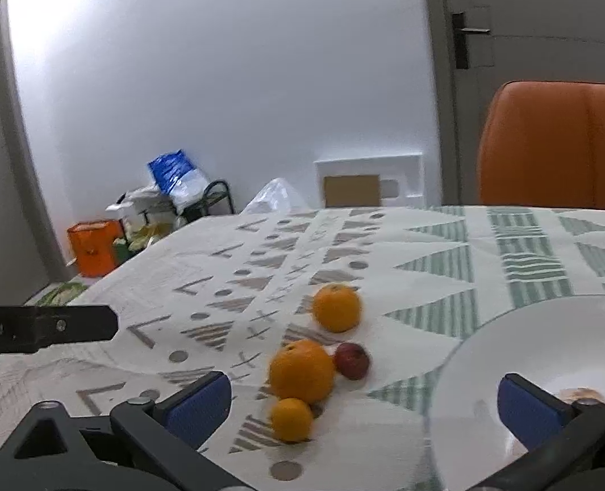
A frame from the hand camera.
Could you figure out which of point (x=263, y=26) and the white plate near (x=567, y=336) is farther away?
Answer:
Point (x=263, y=26)
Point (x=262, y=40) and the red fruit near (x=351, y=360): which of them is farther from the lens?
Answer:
Point (x=262, y=40)
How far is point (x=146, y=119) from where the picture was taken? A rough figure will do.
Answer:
~2.1m
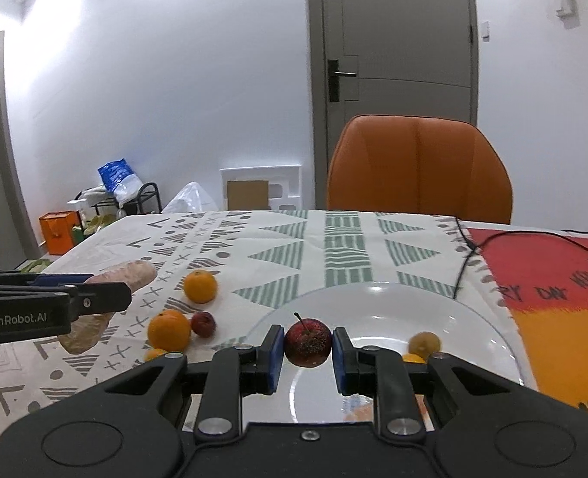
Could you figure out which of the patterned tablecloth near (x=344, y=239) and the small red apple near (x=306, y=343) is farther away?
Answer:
The patterned tablecloth
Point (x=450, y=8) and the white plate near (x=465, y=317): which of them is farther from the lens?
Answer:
Point (x=450, y=8)
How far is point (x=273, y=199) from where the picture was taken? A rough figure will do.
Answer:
~1.8m
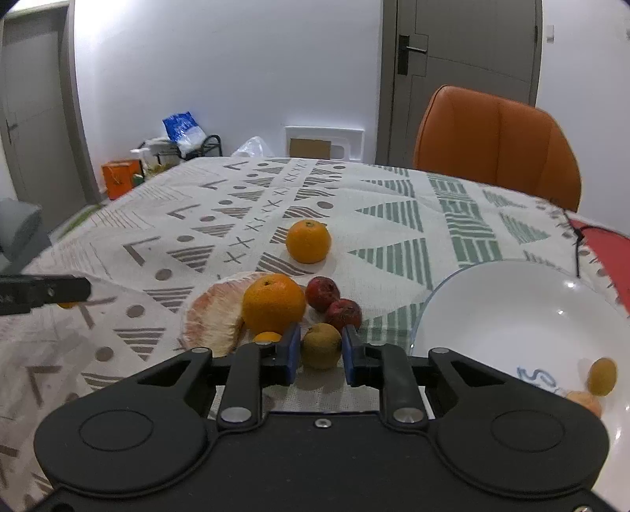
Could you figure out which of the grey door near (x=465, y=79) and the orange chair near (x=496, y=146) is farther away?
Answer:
The grey door
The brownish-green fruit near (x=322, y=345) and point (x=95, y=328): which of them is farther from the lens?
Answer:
Point (x=95, y=328)
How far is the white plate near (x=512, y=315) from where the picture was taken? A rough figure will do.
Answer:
~0.2m
